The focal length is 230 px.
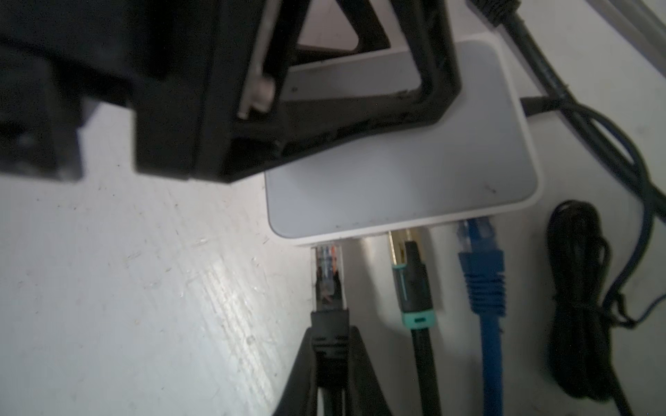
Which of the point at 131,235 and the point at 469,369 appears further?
the point at 131,235

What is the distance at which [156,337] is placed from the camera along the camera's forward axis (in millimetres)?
103

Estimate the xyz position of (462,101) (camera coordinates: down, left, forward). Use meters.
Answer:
(-0.037, -0.050, 0.090)

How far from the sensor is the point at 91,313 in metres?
0.11

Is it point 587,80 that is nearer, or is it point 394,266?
point 394,266

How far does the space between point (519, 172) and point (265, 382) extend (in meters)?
0.12

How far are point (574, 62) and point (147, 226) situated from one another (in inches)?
8.69

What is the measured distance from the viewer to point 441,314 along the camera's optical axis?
0.10m

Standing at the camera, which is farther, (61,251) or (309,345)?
(61,251)

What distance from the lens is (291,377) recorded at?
68 mm

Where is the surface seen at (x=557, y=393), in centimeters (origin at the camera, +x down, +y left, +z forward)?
(6.7, -8.6, 8.9)

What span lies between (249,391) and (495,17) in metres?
0.19

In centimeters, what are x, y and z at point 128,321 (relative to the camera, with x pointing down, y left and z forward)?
(4.9, 9.2, 10.5)

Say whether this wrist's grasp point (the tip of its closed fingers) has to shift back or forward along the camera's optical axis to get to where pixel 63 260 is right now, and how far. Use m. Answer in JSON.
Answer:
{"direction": "forward", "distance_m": 0.019}

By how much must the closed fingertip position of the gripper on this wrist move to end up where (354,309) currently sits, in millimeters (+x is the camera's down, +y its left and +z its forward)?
(-8, -11, 6)

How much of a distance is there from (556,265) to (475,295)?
32 millimetres

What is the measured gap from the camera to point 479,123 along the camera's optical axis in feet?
0.29

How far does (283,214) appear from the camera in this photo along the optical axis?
0.09 metres

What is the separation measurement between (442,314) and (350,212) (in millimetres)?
57

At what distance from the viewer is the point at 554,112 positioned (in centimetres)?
10.9

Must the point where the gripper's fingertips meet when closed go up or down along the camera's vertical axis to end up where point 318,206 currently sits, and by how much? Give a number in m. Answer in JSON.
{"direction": "up", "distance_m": 0.050}

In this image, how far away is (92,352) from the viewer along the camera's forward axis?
10.4 centimetres

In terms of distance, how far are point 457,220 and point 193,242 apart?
11.4 cm

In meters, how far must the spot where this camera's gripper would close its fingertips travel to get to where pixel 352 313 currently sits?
0.01

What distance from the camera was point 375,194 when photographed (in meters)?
0.09
